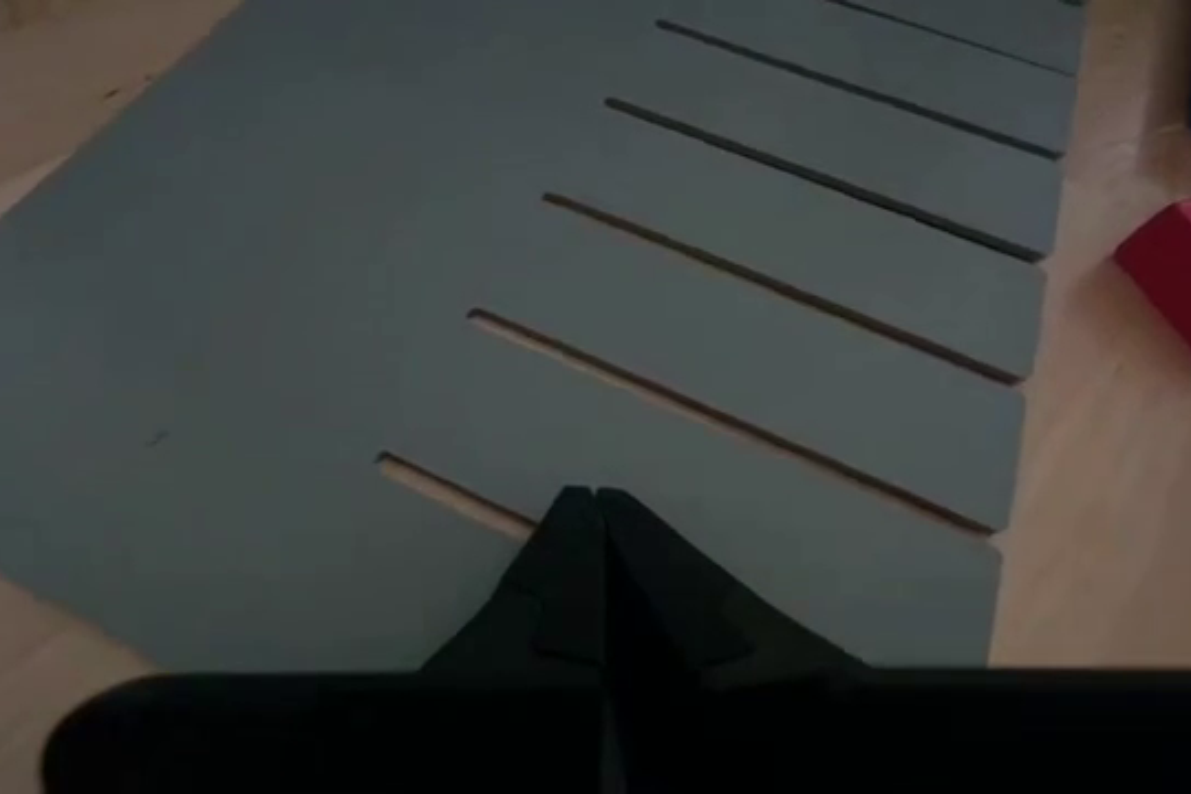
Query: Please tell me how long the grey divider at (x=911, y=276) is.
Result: Approximately 0.085 m.
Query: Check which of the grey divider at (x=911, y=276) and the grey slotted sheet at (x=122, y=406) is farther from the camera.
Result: The grey divider.
